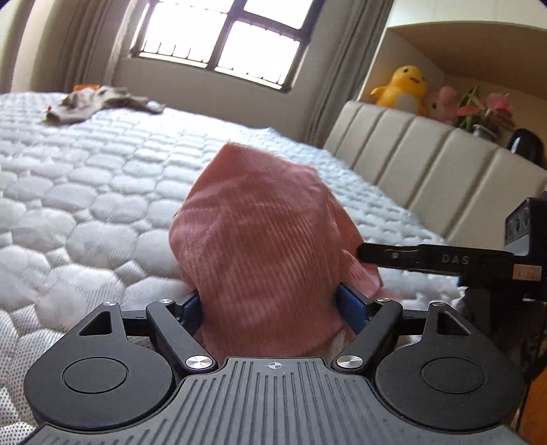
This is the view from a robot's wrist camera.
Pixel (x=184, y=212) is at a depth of 0.154 meters.
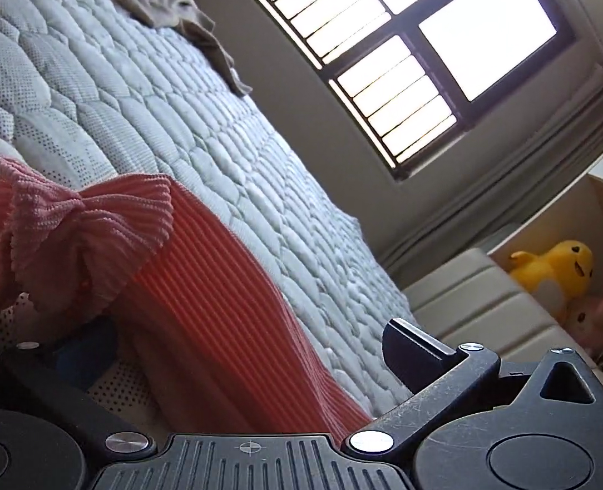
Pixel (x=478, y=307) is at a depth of 1.100 meters.
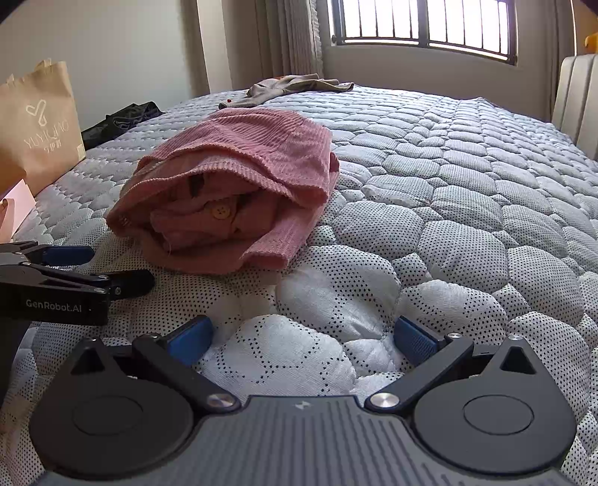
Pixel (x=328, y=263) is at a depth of 0.175 meters.
